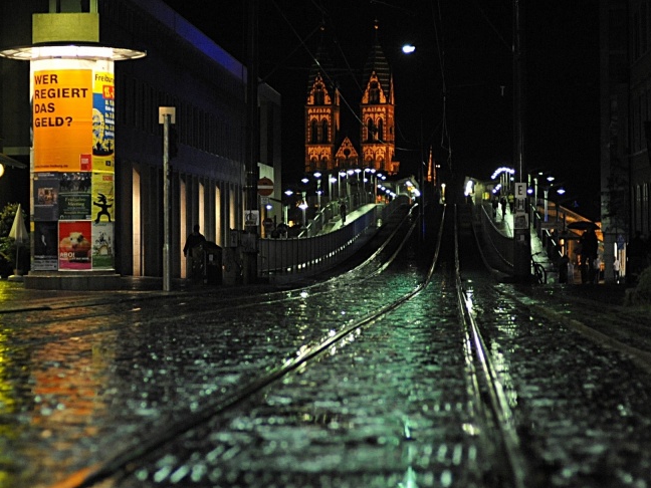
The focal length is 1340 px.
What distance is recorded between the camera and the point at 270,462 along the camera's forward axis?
5.44m

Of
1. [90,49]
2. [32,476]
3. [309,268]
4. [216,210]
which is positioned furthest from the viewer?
[216,210]

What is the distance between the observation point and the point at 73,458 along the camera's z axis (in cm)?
549

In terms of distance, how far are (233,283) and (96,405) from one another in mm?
25422

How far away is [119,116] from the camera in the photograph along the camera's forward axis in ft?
165

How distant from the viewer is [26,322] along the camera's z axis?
15111 millimetres

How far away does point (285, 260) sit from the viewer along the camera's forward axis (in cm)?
4198

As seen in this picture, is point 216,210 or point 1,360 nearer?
point 1,360

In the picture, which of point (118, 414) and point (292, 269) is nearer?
point (118, 414)

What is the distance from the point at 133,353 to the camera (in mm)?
10699

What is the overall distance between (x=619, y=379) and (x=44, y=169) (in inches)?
840

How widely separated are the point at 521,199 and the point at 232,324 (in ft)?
77.1

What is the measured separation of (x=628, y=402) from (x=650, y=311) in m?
9.41

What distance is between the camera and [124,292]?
25.8 metres

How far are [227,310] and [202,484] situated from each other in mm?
13353

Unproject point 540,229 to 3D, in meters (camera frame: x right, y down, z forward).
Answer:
(9.35, -0.63, 57.99)

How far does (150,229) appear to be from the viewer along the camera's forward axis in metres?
55.5

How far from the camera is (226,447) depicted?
5835 mm

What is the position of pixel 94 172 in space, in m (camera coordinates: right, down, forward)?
(-4.93, -1.53, 28.65)

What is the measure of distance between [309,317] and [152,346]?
5.09 metres

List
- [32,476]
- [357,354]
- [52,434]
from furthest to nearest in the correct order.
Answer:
[357,354]
[52,434]
[32,476]

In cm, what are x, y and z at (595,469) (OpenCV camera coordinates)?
(107, 90, 531)

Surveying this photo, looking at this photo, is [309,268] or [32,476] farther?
[309,268]
